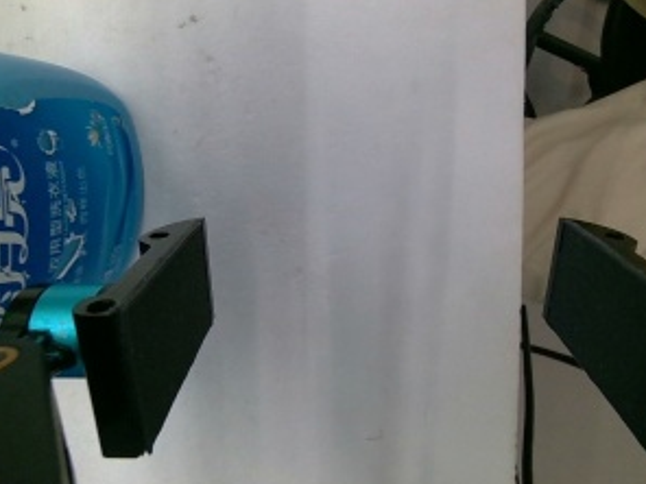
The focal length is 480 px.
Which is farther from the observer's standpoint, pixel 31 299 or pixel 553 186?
pixel 553 186

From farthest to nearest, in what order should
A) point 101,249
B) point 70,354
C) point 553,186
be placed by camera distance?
1. point 553,186
2. point 101,249
3. point 70,354

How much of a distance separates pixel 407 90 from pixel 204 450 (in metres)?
0.175

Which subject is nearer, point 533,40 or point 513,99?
point 513,99

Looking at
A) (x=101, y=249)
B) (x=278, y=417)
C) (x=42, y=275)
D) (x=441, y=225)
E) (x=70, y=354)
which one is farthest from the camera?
(x=278, y=417)

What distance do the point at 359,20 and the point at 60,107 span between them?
0.104m

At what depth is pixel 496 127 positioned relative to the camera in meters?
0.177

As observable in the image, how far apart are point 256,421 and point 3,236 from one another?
130 millimetres

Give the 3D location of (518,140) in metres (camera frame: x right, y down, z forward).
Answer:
(0.075, -0.039, 0.178)

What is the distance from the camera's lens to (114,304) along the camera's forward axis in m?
0.073

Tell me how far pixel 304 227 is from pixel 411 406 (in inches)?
3.53

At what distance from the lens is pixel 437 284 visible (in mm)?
191

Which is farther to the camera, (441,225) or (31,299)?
(441,225)

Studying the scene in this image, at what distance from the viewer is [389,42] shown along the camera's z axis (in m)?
0.173

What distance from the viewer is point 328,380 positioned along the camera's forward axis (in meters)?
0.202

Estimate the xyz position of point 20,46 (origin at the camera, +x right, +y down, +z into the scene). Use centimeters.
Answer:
(-11.4, -7.4, 18.1)

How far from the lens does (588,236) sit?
9.3cm

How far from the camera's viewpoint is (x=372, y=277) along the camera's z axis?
0.192 m

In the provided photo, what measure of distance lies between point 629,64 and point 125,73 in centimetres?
39.4

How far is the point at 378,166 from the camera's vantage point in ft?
0.598

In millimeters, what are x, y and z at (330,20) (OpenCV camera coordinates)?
(3, -81, 172)

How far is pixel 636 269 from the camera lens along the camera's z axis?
7.9 cm

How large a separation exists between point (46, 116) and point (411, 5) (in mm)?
125
